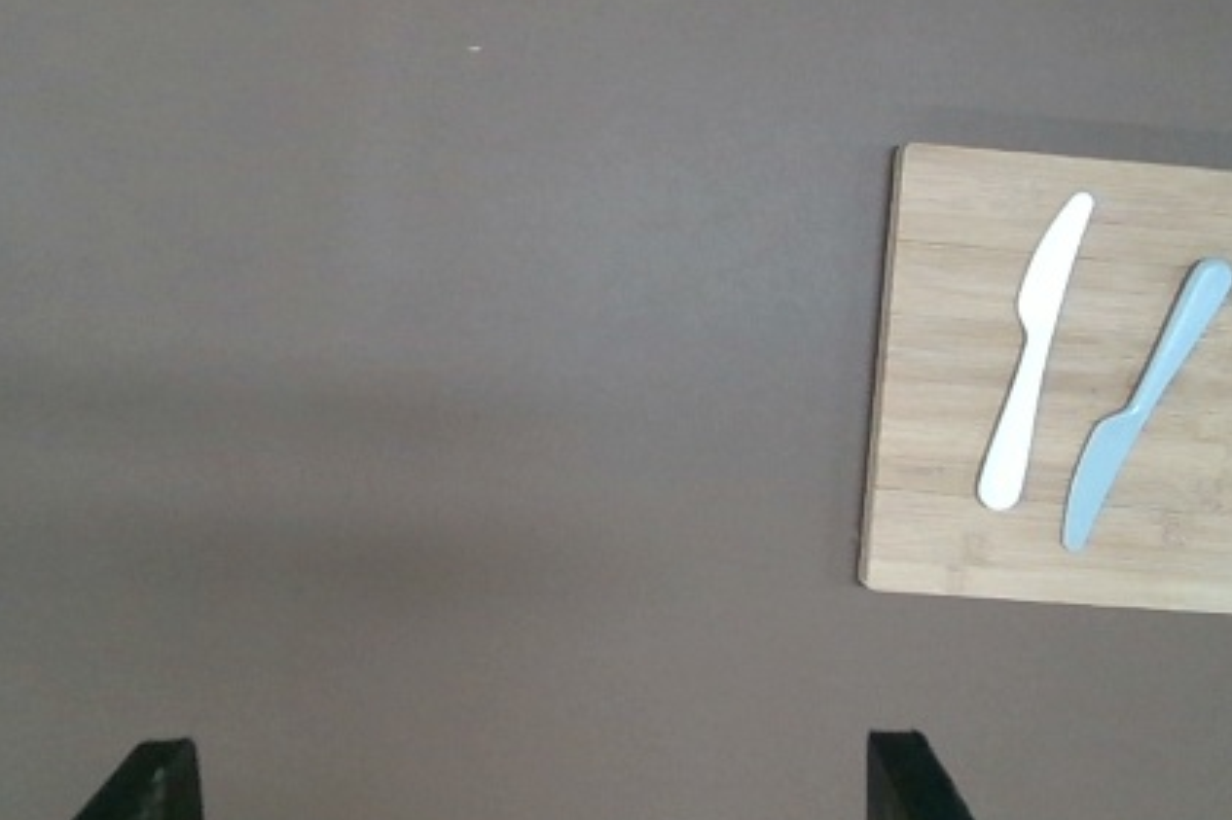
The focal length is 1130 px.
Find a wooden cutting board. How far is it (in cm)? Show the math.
Pixel: (1215, 526)
Edge pixels: (1159, 607), (1195, 171)
Span in the image = √((1195 − 1159)² + (607 − 171)²) = 437 px
True span ≈ 23.6 cm
Distance = focal length × true span / span in the image = 1130 × 23.6 / 437 = 61.0 cm
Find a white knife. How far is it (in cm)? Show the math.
Pixel: (1046, 281)
Edge pixels: (991, 505), (1067, 202)
Span in the image = √((1067 − 991)² + (505 − 202)²) = 312 px
True span ≈ 16.6 cm
Distance = focal length × true span / span in the image = 1130 × 16.6 / 312 = 60.1 cm
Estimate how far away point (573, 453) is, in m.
0.603
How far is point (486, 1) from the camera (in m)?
0.593
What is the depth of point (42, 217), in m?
0.587
